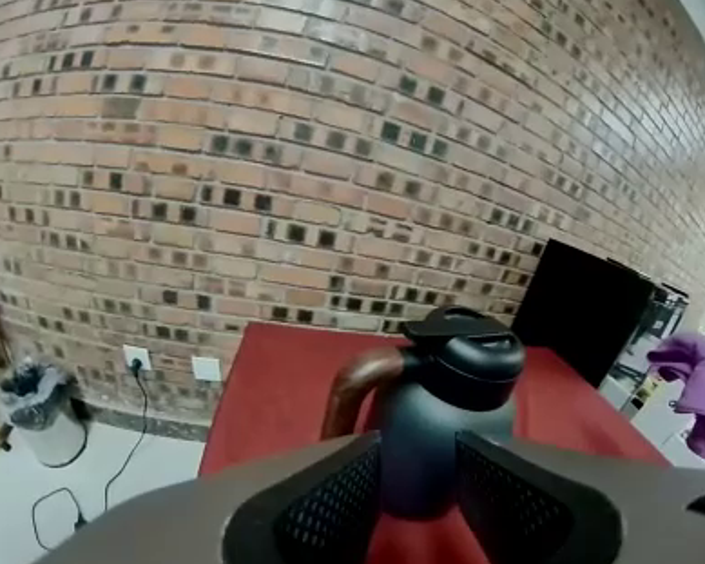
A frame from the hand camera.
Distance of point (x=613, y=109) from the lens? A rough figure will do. 0.59 metres
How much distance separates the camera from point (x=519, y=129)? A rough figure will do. 0.63 metres
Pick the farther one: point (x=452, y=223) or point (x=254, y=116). Point (x=452, y=223)
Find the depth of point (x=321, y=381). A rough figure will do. 0.42 metres
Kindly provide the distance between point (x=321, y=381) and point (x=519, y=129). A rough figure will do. 0.82 metres
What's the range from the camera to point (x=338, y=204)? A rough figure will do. 0.69 metres
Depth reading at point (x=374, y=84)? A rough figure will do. 0.57 metres
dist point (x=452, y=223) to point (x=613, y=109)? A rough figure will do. 0.78 metres
